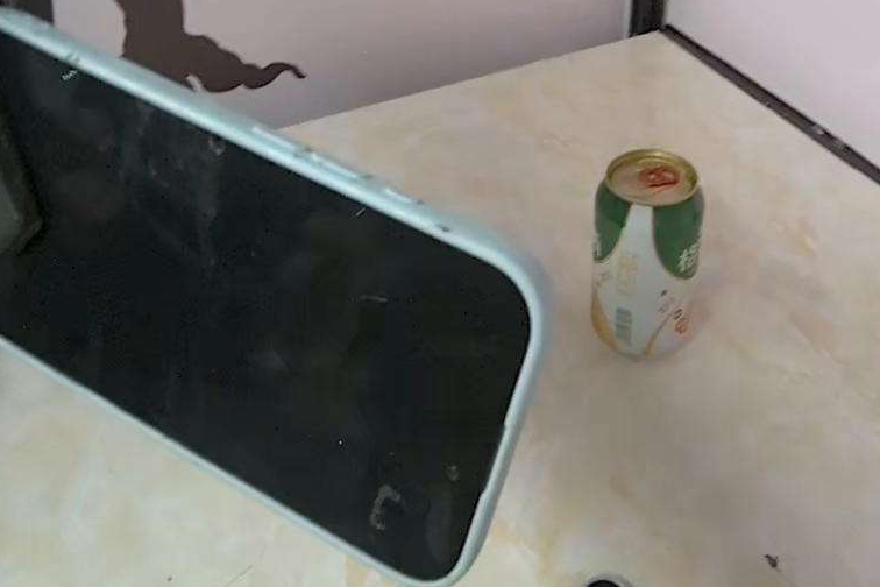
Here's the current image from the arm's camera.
> Need to know the nearer one: the can or the phone. Use a full sentence.
Between the can and the phone, the one more in the foreground is the phone.
> Along whichever side is longest, how long is the can? Use a full sentence.
The object referred to as the can is roughly 0.122 m long.
> Determine the distance from the can @ [647, 269] to the phone @ [241, 310]. Use a full sentence.
The distance separating the can and the phone is roughly 0.316 m.
> Before I do anything, I need to know how wide the can is. Use a full sentence.
The real-world width of the can is close to 0.064 m.
